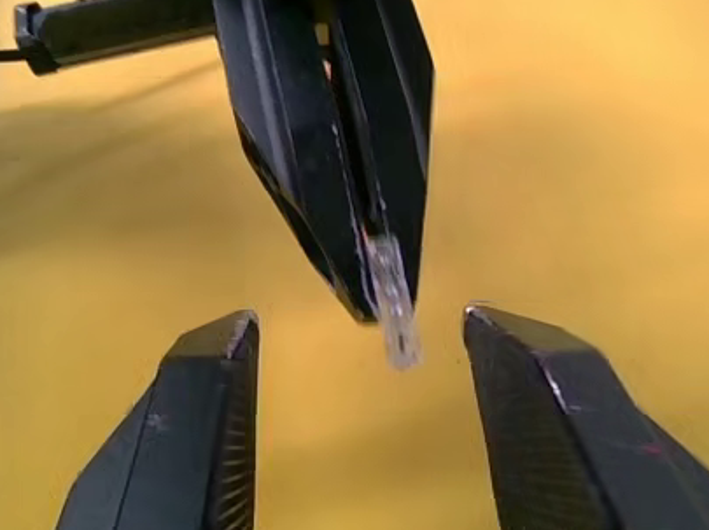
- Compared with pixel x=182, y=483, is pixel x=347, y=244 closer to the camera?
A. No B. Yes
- A
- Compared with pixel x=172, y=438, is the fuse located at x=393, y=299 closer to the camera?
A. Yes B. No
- B
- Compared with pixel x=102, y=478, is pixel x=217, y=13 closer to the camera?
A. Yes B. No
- B
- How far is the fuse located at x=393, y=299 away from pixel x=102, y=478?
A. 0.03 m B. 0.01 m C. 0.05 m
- C
